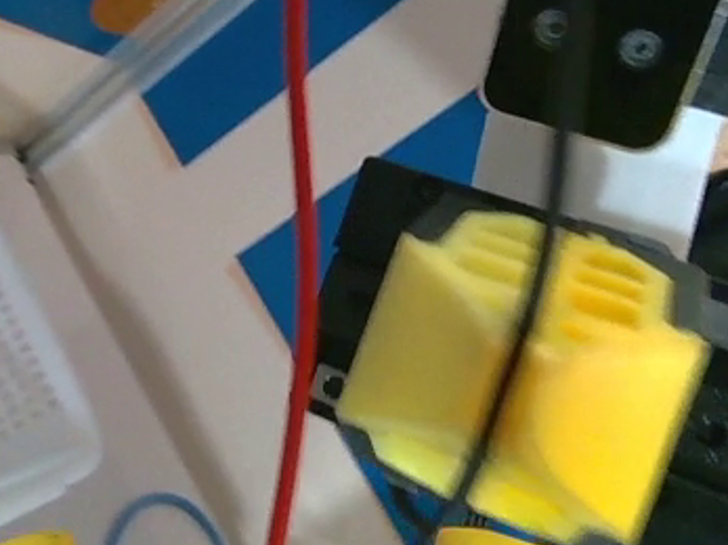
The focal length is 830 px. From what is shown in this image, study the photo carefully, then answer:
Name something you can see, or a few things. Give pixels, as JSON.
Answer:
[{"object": "red cable", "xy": [305, 229]}]

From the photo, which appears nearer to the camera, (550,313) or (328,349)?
(550,313)

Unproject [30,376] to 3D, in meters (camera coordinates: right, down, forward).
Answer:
(-0.221, 0.069, 0.524)

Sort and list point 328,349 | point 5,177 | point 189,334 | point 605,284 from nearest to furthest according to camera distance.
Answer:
point 605,284 → point 328,349 → point 5,177 → point 189,334

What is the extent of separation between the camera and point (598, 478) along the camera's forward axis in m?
0.122

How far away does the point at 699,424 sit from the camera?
0.184 meters

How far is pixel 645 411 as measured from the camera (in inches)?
4.89

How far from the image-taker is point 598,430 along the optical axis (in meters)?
0.120

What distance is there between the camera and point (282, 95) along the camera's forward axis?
2.720 feet

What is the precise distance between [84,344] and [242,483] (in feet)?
0.735

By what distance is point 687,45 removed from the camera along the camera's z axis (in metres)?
0.175

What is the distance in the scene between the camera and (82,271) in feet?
2.913

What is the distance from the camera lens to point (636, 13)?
0.577 ft

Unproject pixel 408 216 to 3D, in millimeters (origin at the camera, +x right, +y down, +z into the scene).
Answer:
(10, -13, 195)

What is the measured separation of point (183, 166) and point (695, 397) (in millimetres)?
736

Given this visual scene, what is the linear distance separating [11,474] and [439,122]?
1.621ft

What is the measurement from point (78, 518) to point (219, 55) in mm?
481

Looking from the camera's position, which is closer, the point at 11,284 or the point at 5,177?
the point at 11,284
